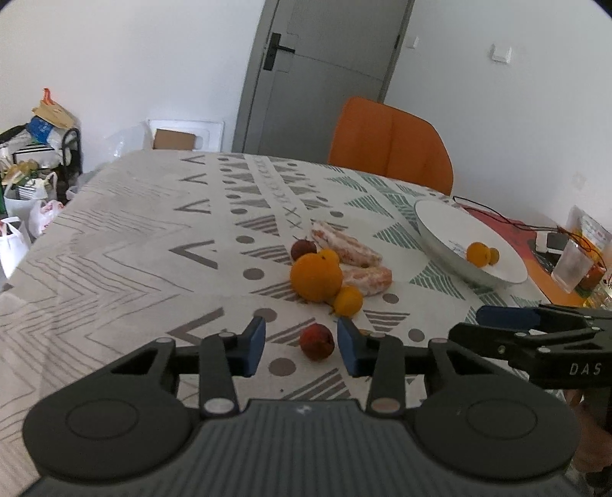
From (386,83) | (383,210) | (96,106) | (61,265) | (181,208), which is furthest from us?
(386,83)

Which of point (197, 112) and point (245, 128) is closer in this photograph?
point (197, 112)

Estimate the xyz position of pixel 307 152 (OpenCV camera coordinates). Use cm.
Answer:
(2.4, -65.9, 173.0)

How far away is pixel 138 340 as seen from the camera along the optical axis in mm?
160

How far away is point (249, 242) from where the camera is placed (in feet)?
0.92

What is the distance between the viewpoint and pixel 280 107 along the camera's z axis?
151.1 cm

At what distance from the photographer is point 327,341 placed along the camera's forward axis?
0.616 feet

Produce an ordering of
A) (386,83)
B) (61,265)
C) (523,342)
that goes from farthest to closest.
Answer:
(386,83), (61,265), (523,342)

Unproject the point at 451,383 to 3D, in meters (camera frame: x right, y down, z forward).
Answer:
(0.040, 0.034, 0.064)

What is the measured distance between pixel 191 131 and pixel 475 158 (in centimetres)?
147.9

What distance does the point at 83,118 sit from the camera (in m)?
1.15

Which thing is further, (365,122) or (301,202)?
(365,122)

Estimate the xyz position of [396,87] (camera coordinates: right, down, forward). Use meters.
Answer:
(0.575, -1.048, 1.484)

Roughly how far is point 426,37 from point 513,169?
99.7 cm

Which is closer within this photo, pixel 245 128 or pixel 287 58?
pixel 287 58

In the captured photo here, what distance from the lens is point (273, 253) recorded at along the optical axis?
10.84 inches

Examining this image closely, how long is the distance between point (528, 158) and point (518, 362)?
1.05 m

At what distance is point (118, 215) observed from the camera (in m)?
0.26

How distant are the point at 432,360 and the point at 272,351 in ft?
0.42

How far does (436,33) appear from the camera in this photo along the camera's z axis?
1086mm

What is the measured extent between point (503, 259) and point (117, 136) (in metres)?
1.68

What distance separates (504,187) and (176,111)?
1.67 metres

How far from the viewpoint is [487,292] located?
0.32 metres
